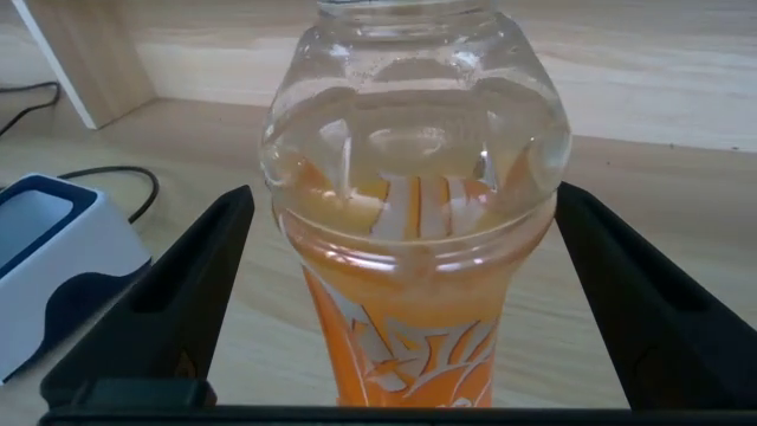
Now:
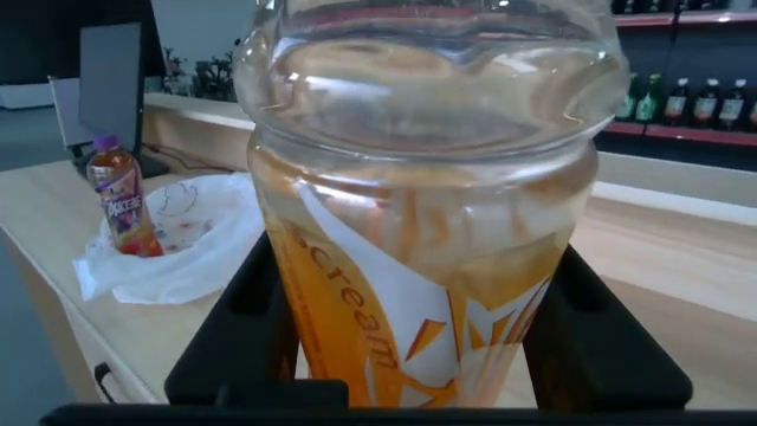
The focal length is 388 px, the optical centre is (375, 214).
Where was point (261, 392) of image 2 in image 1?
on the gripper
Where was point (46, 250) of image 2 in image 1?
out of view
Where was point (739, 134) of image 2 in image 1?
out of view
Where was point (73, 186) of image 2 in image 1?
out of view
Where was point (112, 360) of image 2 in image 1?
out of view
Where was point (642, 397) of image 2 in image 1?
on the gripper
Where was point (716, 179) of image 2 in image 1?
out of view
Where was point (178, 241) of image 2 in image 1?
out of view
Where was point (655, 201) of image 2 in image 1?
out of view
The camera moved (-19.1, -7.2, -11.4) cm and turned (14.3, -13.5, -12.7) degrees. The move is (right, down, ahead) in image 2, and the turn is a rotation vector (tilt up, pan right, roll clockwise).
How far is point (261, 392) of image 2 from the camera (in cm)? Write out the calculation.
Same point in image 1: it moves with the camera, so can't triangulate
Depth ≈ 6.4 cm
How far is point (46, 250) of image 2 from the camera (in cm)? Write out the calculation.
Same point in image 1: out of view, so can't triangulate
Depth ≈ 72.0 cm
